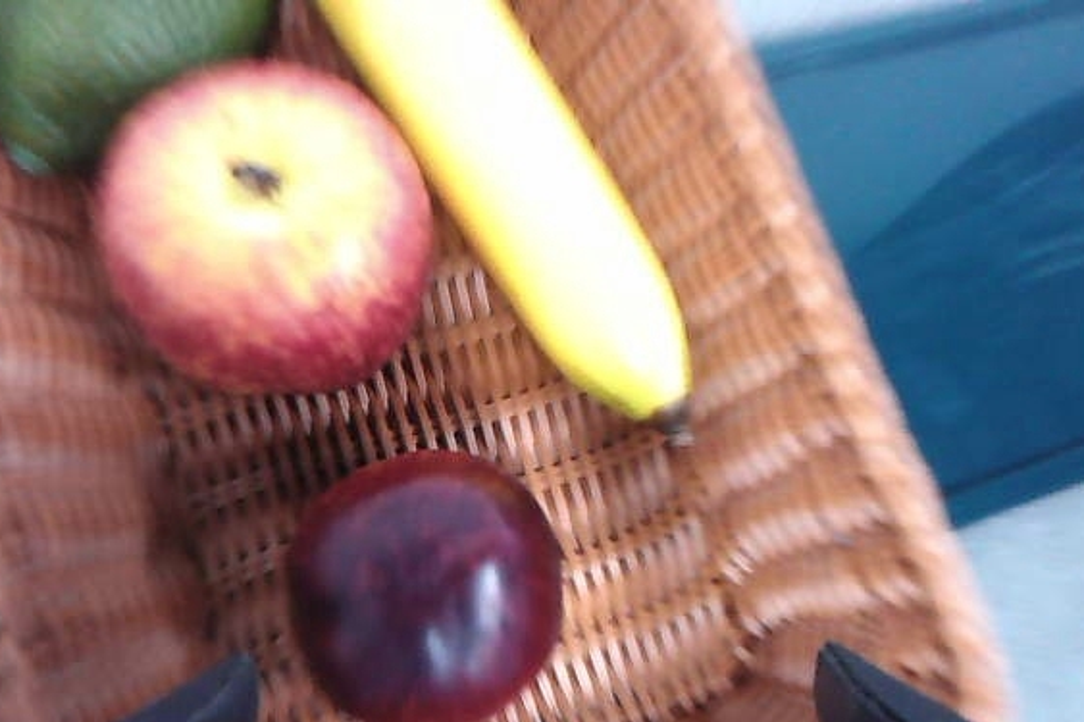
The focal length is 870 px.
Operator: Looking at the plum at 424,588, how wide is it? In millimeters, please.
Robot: 57mm
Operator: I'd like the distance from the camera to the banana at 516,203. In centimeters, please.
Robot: 20.7cm
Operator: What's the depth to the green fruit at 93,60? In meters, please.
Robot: 0.188m
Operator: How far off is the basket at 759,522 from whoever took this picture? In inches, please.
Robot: 8.8in
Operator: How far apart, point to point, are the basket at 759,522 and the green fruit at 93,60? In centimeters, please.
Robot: 18.6cm
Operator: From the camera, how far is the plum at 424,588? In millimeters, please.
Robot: 167mm
